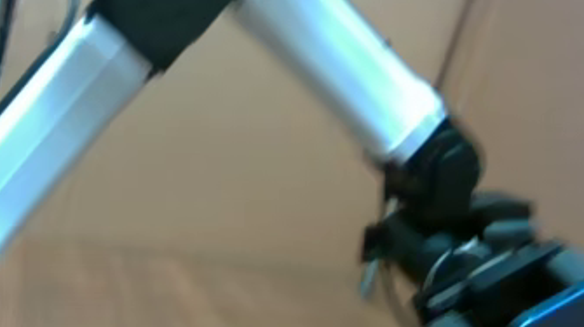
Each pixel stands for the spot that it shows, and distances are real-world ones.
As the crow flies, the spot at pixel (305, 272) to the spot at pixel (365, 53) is 82.3 cm.
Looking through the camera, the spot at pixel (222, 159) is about 103.9 cm away.
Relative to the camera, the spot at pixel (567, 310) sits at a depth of 30.8 cm.
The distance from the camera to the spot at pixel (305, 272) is 117.0 cm.
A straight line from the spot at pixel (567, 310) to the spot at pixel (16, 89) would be 33.9 cm long.
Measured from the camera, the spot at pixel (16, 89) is 33.9 cm away.
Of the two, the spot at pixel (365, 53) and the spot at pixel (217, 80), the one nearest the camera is the spot at pixel (365, 53).
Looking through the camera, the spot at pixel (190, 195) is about 103.0 cm away.
